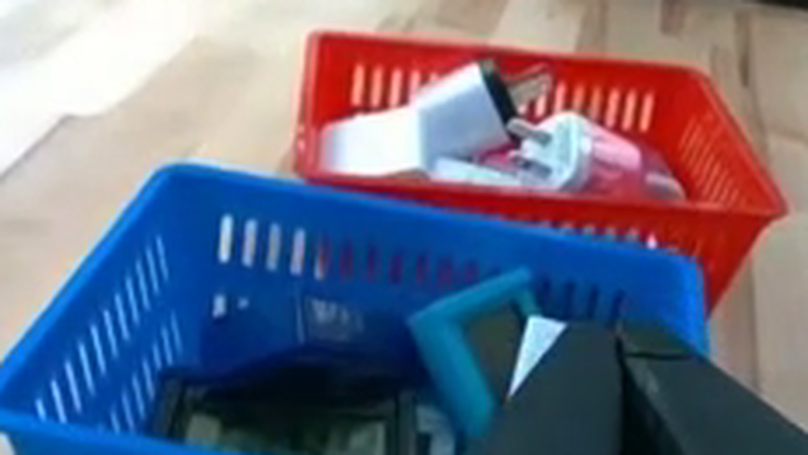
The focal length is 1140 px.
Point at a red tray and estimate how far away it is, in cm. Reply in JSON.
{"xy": [645, 99], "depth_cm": 43.9}
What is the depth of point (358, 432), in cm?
27.7
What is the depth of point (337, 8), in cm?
59.8
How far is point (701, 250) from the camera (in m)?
0.358
